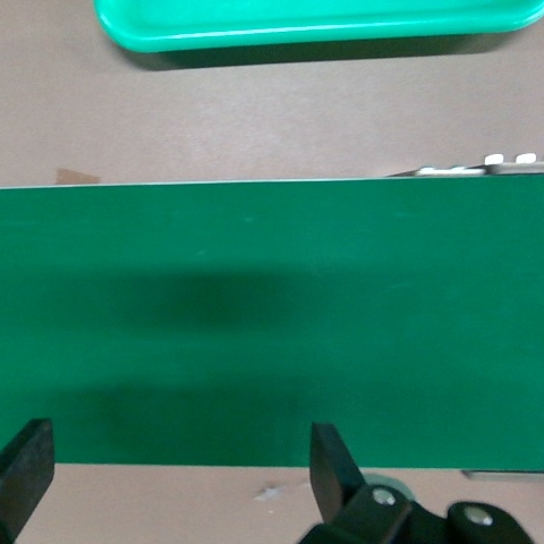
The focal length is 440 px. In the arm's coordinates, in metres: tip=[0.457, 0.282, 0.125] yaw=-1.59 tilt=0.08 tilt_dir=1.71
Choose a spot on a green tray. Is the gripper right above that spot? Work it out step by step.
Green tray: pixel (142, 25)
Spot straight below the gripper: (202, 374)
Error right in the picture ≈ -0.039 m
Error up in the picture ≈ 0.193 m
Picture right, in the arm's axes = (cos(yaw), sin(yaw)) = (cos(-1.59), sin(-1.59)) = (-0.019, -1.000)
Picture up, in the arm's axes = (-sin(yaw), cos(yaw)) = (1.000, -0.019)
Move = error right × picture right + error up × picture up = -0.039 × (-0.019, -1.000) + 0.193 × (1.000, -0.019) = (0.194, 0.035) m
New position = tip + move = (0.457, 0.282) + (0.194, 0.035) = (0.651, 0.317) m
Distance to move = √(0.194² + 0.035²) = 0.197 m
Lined up (within 0.02 m)? 0.197 ≥ 0.02, so no
